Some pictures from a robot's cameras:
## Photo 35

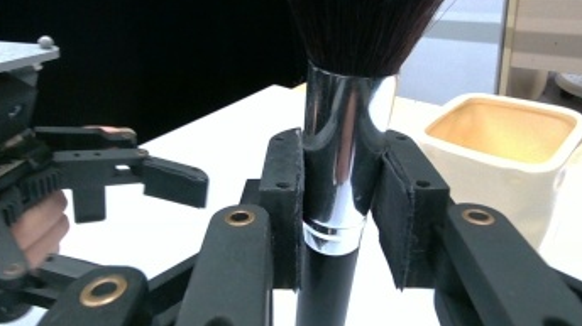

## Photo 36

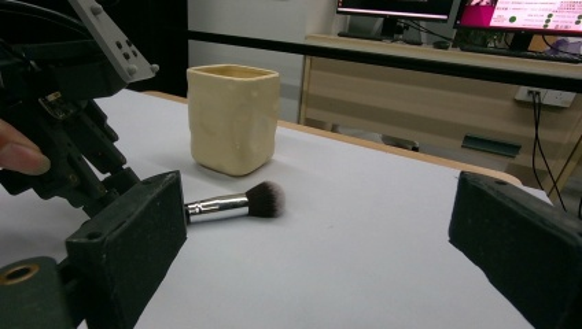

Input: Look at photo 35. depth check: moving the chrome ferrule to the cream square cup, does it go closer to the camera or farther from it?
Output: farther
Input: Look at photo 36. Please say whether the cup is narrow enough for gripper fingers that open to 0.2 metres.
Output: yes
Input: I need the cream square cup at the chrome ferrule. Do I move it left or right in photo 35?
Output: left
